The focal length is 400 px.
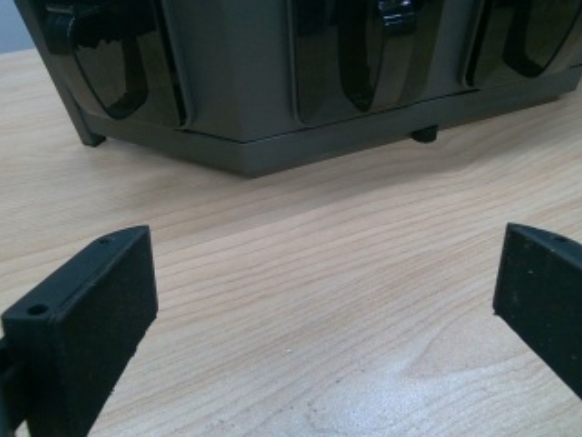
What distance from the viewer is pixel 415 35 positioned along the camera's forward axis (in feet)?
0.646

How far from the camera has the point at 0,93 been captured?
388 millimetres

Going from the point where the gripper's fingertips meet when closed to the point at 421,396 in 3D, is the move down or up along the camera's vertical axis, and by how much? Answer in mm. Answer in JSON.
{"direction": "down", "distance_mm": 62}

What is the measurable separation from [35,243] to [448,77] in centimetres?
28.2

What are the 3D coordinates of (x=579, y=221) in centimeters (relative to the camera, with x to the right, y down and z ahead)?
(16.3, 0.2, 22.5)

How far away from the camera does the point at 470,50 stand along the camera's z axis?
25.1cm

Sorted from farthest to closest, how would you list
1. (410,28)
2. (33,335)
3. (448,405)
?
(410,28) → (448,405) → (33,335)

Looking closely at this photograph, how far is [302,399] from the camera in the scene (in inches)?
6.12

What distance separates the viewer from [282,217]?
23.6 cm

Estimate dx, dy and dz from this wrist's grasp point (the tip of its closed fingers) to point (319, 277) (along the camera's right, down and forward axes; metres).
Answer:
(0.007, 0.022, 0.087)

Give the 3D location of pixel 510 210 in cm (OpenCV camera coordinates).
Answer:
(12.9, -0.5, 23.3)

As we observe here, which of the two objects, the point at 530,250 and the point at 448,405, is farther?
the point at 448,405

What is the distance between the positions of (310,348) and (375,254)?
2.59 inches

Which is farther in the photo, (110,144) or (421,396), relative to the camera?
(110,144)

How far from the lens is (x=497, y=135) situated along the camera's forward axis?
295mm

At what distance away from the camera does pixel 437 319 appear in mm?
181

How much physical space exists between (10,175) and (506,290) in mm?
316

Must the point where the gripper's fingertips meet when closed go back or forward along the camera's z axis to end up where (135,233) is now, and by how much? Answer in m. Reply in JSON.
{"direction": "back", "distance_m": 0.024}

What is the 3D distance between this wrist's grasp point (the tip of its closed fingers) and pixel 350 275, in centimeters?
9.3

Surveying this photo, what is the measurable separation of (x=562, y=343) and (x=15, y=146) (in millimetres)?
366

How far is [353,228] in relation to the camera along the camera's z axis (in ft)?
0.744

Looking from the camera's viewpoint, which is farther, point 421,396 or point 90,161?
point 90,161

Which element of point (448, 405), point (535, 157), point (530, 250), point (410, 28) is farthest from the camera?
point (535, 157)

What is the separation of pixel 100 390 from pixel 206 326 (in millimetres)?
110

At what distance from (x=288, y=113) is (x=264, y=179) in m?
0.046

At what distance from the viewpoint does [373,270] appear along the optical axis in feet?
0.666

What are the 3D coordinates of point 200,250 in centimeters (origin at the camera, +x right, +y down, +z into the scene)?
(-5.0, 1.8, 21.7)
